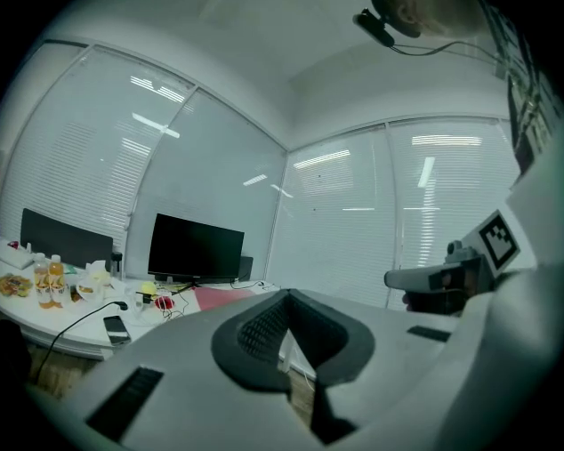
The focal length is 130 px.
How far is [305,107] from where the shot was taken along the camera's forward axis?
5.263 feet

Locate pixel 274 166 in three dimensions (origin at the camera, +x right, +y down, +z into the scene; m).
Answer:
(-0.085, -0.660, 1.429)

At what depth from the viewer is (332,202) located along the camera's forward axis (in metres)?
1.122

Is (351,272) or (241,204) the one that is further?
(241,204)

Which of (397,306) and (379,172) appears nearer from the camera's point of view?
(397,306)

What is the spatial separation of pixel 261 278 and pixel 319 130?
183.3cm

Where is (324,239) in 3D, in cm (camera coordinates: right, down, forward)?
(35.7, 12.1, 110.1)

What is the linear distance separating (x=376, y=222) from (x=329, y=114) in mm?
1429

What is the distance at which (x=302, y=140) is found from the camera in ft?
4.903

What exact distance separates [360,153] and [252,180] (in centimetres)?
104.6

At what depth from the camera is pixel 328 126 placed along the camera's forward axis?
129.5cm

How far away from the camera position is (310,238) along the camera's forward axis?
117.8 cm

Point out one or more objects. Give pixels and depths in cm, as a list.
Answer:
- black monitor [195,248]: 77.3 cm

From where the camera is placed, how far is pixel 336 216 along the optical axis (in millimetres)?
1073

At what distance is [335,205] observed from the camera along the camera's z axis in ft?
3.599

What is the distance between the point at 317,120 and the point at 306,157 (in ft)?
1.962

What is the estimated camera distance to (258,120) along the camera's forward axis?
1.261 metres
